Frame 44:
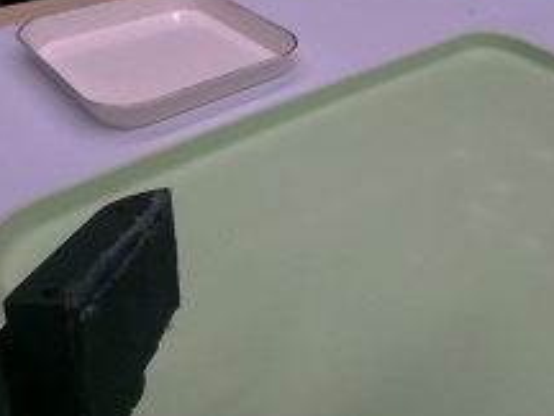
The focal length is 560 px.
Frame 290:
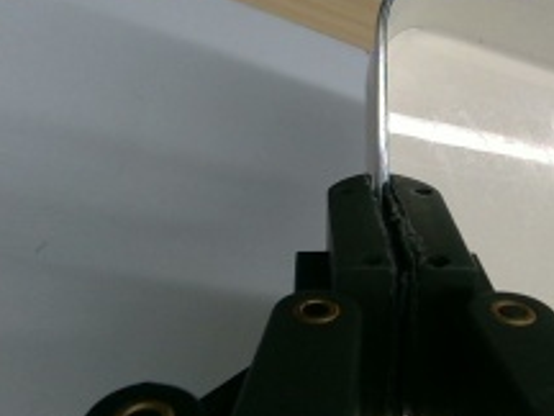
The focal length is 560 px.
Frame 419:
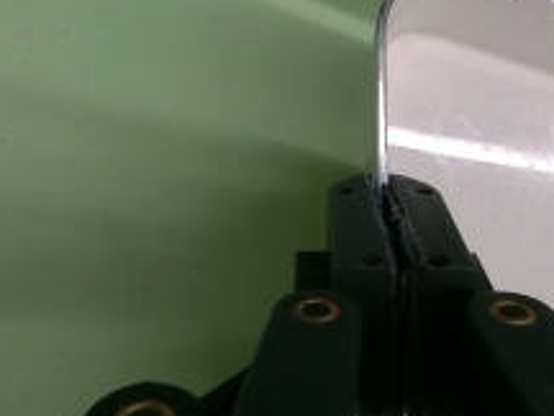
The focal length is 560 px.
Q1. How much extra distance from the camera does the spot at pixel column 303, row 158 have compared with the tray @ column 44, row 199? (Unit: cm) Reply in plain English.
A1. Estimated 4.1 cm.

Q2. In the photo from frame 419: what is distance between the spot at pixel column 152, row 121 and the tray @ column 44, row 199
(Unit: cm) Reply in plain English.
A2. My estimate is 3.4 cm.

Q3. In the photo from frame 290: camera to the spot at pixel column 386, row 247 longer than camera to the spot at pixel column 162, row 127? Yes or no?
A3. no

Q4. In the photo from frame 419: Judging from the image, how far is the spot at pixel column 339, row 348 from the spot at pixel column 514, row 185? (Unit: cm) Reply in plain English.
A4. Roughly 10.5 cm.

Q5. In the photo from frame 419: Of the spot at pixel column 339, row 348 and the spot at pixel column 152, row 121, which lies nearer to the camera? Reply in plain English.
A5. Pretty sure it's the spot at pixel column 339, row 348.

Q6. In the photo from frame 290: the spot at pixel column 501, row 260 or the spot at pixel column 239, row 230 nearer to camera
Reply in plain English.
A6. Should be the spot at pixel column 501, row 260.

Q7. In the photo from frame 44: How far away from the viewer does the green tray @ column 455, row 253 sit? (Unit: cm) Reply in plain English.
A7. Around 25.2 cm.

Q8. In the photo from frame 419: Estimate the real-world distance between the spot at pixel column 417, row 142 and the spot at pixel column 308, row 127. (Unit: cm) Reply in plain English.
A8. Close to 4.2 cm.

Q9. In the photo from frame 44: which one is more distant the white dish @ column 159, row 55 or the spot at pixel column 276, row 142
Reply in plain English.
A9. I'd go with the white dish @ column 159, row 55.

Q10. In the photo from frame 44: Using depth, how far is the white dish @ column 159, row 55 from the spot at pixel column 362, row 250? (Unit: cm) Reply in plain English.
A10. The distance is about 23.4 cm.

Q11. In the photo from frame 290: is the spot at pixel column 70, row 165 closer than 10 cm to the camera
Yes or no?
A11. no

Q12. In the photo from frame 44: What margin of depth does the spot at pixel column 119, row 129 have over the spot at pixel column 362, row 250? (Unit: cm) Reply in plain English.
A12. Close to 8.1 cm.

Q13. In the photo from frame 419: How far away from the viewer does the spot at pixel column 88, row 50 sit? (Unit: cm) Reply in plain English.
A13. 14.5 cm, roughly.

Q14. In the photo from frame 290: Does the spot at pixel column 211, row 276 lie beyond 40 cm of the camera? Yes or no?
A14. no

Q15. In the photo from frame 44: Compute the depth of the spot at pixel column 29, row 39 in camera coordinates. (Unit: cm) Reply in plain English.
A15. The depth is 40.4 cm.

